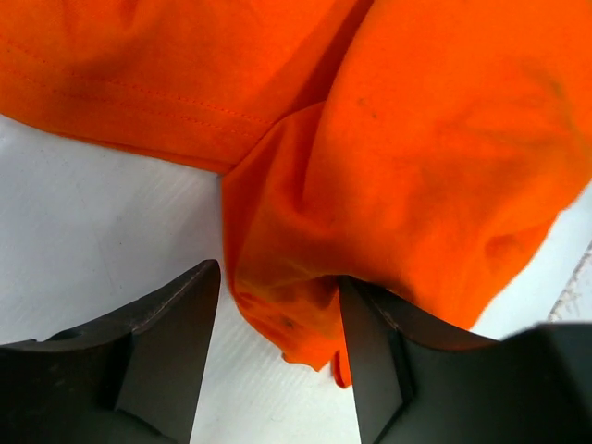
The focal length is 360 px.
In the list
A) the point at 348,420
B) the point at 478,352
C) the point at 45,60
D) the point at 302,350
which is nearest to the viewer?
the point at 478,352

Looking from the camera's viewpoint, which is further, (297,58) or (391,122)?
(297,58)

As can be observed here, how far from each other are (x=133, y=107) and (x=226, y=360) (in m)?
0.116

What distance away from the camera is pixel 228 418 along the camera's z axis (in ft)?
0.585

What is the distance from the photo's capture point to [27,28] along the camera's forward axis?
103mm

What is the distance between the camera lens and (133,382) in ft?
0.230

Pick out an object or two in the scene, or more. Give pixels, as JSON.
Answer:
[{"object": "orange t-shirt", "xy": [416, 139]}]

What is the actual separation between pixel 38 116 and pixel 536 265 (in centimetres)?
38.4

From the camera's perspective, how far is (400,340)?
0.072m

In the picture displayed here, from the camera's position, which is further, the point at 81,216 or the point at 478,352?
the point at 81,216

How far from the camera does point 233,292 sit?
6.23 inches

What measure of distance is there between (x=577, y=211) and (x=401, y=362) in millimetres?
390

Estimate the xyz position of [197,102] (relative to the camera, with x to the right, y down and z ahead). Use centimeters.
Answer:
(-3.4, -4.5, 13.0)

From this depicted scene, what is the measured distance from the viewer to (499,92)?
125 mm

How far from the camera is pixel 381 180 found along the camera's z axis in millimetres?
106

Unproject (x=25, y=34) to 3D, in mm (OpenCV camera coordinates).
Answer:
(-77, -55, 103)

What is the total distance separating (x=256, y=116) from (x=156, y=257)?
0.220 ft

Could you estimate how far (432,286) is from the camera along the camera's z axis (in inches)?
4.11
